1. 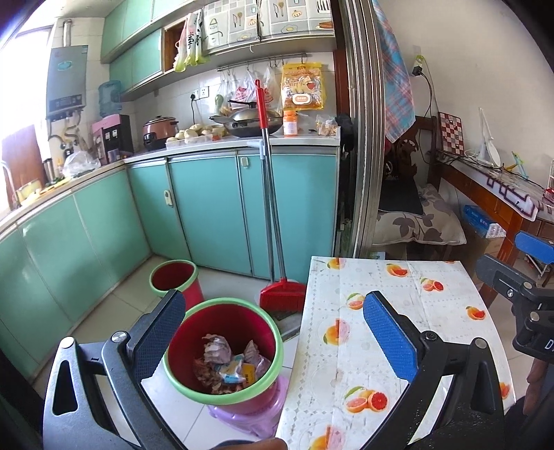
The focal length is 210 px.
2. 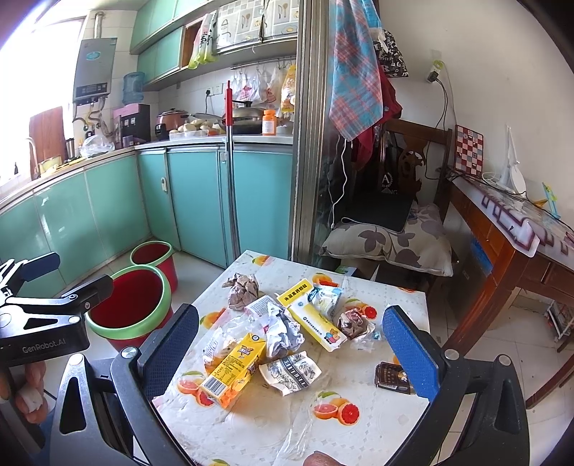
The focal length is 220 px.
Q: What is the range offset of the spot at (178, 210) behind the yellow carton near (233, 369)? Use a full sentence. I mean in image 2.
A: The offset in depth of the spot at (178, 210) relative to the yellow carton near (233, 369) is 937 mm.
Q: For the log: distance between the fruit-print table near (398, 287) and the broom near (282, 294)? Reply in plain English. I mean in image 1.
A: Straight-line distance, the fruit-print table near (398, 287) to the broom near (282, 294): 516 mm.
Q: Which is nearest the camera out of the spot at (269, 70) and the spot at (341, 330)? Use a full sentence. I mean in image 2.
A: Between the spot at (269, 70) and the spot at (341, 330), the one that comes first in depth is the spot at (341, 330).
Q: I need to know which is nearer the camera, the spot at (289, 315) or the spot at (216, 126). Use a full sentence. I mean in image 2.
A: Between the spot at (289, 315) and the spot at (216, 126), the one that comes first in depth is the spot at (289, 315).
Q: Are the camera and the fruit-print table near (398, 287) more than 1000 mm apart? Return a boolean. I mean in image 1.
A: False
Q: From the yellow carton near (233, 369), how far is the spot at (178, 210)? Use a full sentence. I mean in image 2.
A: The estimated distance from the spot at (178, 210) to the yellow carton near (233, 369) is 1168 mm.
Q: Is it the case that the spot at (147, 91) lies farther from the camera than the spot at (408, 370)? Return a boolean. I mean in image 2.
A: True
